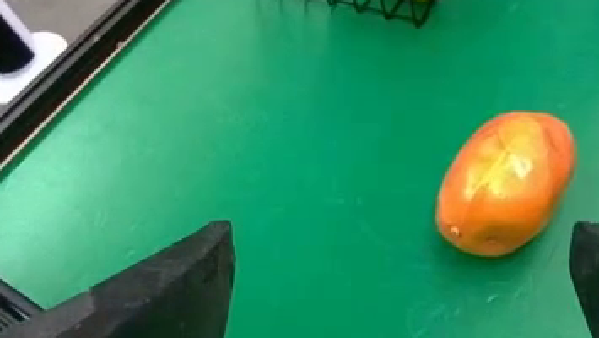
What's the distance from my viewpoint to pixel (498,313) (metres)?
The camera is separated from pixel (498,313) by 0.287 metres.
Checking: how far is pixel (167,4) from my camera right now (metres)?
From the look of it, pixel (167,4) is 0.494 metres from the camera.
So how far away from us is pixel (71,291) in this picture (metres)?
Pixel (71,291) sits 0.356 metres from the camera.
